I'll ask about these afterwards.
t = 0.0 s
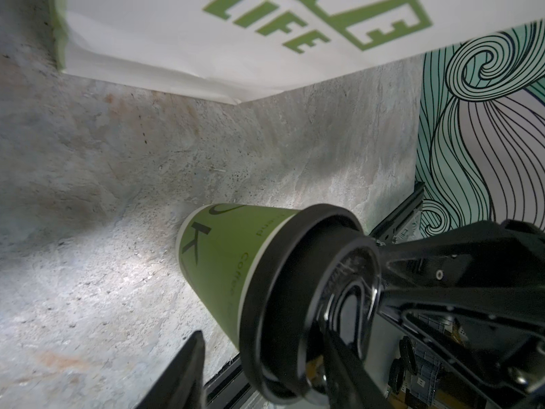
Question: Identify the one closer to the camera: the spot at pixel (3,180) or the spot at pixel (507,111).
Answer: the spot at pixel (3,180)

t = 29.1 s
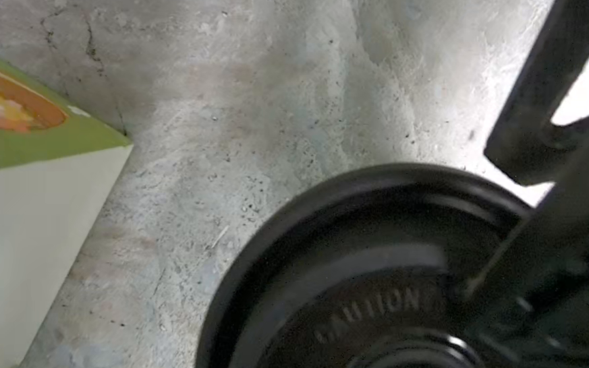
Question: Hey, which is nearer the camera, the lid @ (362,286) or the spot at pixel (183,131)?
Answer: the lid @ (362,286)

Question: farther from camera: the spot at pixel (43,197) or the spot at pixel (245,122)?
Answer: the spot at pixel (245,122)

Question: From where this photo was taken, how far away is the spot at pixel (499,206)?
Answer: roughly 0.085 m

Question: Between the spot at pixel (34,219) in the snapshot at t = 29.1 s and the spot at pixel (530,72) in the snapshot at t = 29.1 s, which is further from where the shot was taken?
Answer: the spot at pixel (34,219) in the snapshot at t = 29.1 s

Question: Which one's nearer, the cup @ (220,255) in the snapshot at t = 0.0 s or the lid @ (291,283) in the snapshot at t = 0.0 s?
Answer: the lid

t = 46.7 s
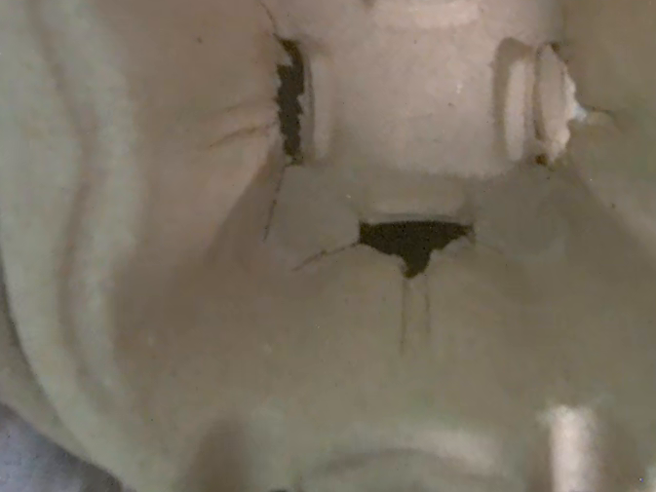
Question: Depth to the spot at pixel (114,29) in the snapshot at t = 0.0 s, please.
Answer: roughly 0.073 m

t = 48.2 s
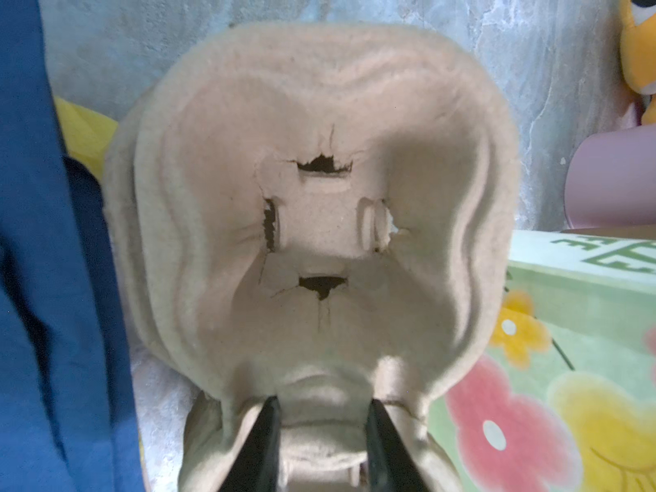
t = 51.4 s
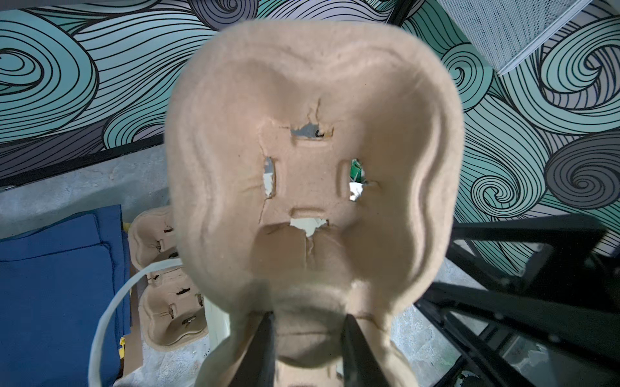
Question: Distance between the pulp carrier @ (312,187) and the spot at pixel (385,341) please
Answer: roughly 0.071 m

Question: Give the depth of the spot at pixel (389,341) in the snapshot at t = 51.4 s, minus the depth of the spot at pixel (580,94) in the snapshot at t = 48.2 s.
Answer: -0.193 m

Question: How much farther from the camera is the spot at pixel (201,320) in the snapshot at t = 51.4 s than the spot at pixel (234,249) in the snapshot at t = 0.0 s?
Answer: 0.251 m

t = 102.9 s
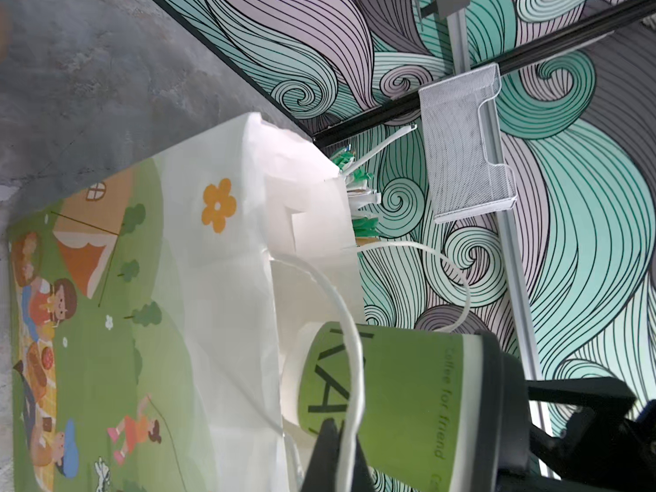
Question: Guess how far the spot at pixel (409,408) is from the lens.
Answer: roughly 0.135 m

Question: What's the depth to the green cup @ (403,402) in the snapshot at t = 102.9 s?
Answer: roughly 0.137 m

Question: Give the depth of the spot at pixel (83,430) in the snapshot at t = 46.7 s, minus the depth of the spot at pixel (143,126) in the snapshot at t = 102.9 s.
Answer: -0.299 m

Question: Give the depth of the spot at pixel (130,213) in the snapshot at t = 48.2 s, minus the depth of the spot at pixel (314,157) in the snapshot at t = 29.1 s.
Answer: -0.122 m

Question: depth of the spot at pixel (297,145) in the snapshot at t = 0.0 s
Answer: roughly 0.249 m

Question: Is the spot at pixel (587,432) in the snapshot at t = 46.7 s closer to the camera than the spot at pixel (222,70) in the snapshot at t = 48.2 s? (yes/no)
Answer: no

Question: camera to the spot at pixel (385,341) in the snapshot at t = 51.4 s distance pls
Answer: roughly 0.093 m

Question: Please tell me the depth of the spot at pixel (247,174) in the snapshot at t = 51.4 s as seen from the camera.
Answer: roughly 0.094 m

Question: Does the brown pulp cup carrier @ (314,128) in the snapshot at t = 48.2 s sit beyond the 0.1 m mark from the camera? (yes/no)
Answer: no

